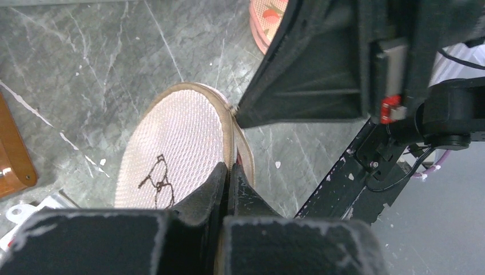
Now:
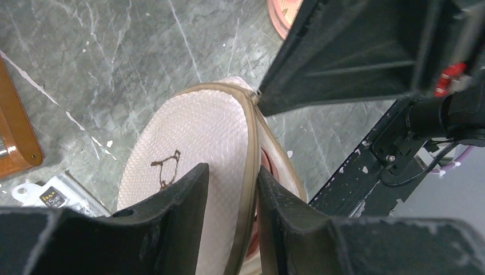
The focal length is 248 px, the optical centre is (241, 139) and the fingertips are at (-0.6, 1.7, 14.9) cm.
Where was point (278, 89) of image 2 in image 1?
[250, 104]
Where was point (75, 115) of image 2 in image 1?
[68, 135]
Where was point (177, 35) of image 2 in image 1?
[165, 57]
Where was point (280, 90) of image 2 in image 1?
[252, 105]
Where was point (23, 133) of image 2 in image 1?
[17, 155]
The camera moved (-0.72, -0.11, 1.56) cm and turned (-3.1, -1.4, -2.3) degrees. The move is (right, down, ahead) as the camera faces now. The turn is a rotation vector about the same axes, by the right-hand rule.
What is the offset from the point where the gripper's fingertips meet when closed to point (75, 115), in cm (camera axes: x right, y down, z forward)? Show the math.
Match in image 1: (68, 135)
Lens distortion: small
With the camera's turn undone = (68, 135) rotated by (3.1, 1.4, 2.3) degrees = (77, 115)
Disparity in x = 77 - 75 = 2 px, too small to triangulate
Depth: about 30.4 cm
Right of the camera: about -20.7 cm
Down from the camera: about -2.9 cm
Offset = (right, down, depth) - fingertips = (-20.7, -2.9, 30.4) - (-0.6, 1.7, 14.9) = (-20.1, -4.6, 15.5) cm
Between the fingers? no
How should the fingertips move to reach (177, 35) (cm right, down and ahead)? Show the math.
Match in image 1: (165, 57)
Lens distortion: small
With the camera's turn undone = (165, 57) rotated by (3.1, 1.4, 2.3) degrees = (174, 40)
Disparity in y = 40 - 35 = 5 px, too small to triangulate
Depth: about 33.5 cm
Right of the camera: about -8.8 cm
Down from the camera: about -14.0 cm
Offset = (right, down, depth) - fingertips = (-8.8, -14.0, 33.5) - (-0.6, 1.7, 14.9) = (-8.2, -15.7, 18.6) cm
Between the fingers? no
